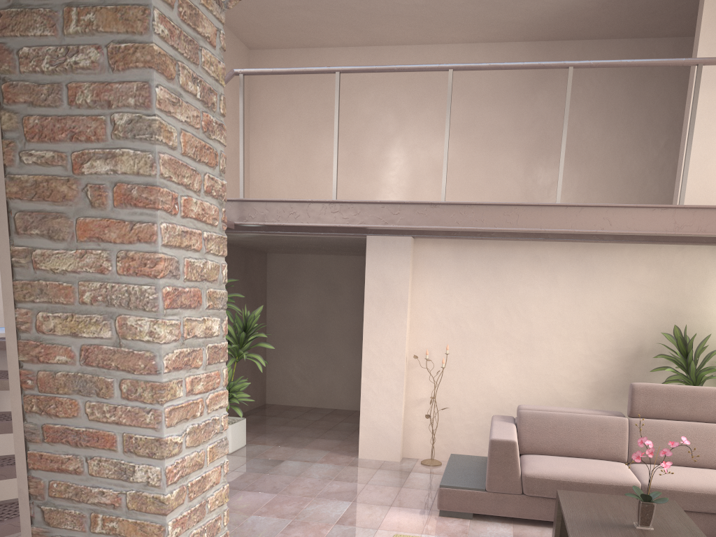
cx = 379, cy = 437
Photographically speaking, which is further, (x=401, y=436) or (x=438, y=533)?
(x=401, y=436)

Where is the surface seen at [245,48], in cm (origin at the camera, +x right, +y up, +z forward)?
(-154, 446, 726)

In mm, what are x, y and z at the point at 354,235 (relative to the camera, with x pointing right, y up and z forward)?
(-229, 1835, 5741)

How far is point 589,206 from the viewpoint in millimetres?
4717

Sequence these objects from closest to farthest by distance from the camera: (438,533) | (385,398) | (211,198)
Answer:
(211,198) → (438,533) → (385,398)

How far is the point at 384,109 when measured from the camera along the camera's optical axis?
23.7ft

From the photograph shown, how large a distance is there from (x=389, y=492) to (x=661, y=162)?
4848mm

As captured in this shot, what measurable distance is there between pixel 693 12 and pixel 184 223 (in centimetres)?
654

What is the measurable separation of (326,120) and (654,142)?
3643 millimetres

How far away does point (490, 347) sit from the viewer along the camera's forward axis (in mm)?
5750

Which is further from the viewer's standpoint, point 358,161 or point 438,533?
point 358,161

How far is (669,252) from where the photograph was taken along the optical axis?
5.31 m

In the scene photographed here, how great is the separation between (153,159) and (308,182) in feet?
21.3

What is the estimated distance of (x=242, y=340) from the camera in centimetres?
576

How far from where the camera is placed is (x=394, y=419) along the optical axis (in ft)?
19.2

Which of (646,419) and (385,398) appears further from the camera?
(385,398)

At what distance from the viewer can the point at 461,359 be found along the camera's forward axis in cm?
582

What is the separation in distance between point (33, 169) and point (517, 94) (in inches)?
261

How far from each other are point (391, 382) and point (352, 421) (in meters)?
2.06

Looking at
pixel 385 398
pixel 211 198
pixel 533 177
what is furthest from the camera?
pixel 533 177

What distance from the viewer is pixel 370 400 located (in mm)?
5872

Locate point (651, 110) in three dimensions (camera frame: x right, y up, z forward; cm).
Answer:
(288, 347, 672)

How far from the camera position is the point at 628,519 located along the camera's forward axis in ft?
11.4
